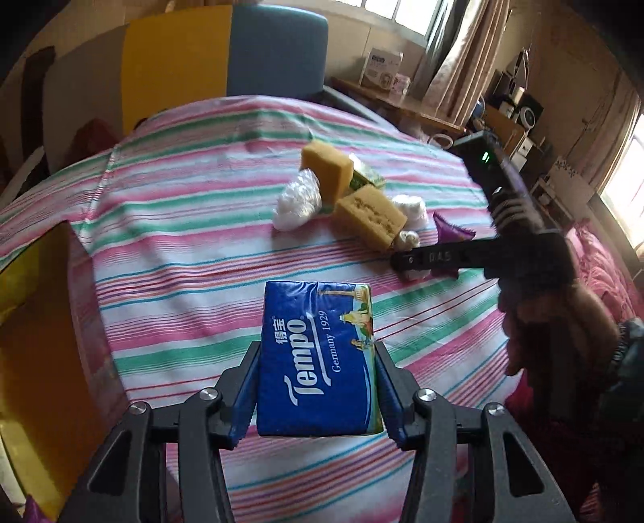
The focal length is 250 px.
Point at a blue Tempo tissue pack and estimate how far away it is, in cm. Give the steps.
Location: (316, 356)
Opposite edges: (259, 358), (374, 358)
Apparent size = 374 - 259 = 115 px
True size ~ 4.7 cm
Depth = focal length * true size / apparent size = 250 * 4.7 / 115 = 10.2 cm
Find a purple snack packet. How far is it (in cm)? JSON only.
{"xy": [450, 233], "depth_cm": 26.7}
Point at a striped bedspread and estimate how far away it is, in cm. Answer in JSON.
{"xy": [168, 211], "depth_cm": 23.1}
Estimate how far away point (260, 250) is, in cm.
23.0
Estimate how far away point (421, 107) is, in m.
0.914
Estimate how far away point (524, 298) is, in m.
0.143
